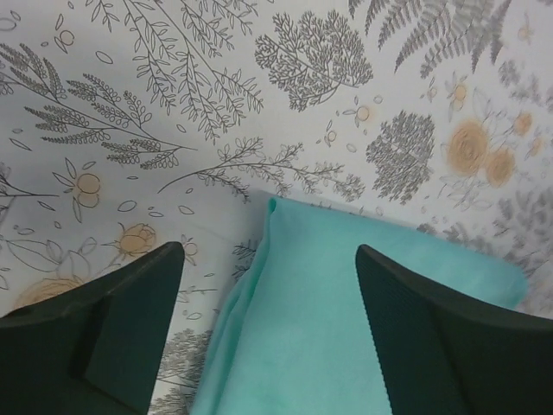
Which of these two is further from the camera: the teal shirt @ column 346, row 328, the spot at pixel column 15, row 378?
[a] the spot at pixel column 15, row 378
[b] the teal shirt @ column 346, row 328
b
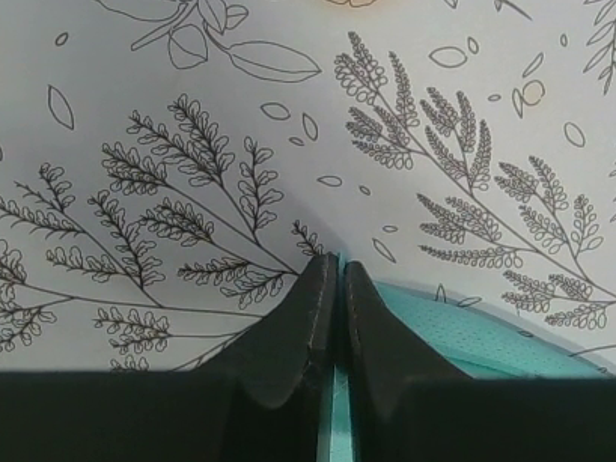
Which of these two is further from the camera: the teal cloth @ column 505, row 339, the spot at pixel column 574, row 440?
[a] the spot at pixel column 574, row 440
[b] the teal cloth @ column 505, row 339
b
